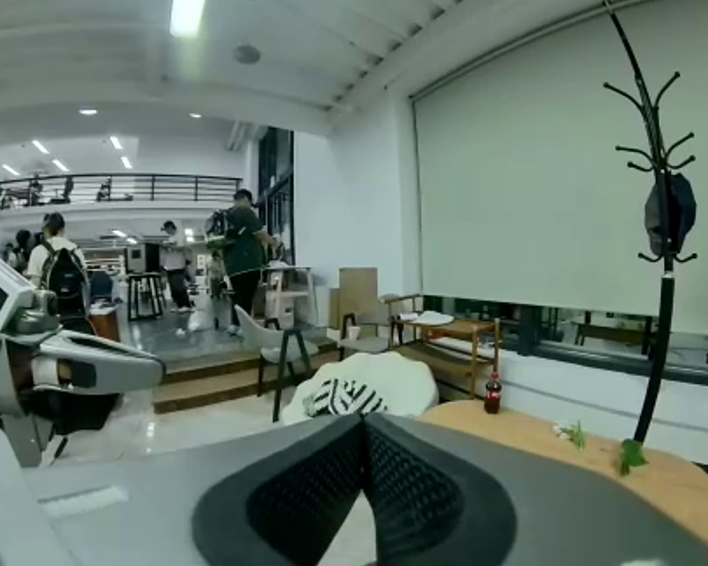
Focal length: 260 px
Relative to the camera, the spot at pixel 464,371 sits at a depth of 1.25 metres.
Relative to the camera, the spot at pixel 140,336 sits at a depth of 2.69 metres.
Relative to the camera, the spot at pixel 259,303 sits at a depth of 3.64 metres.
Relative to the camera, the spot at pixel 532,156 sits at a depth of 1.34 metres.
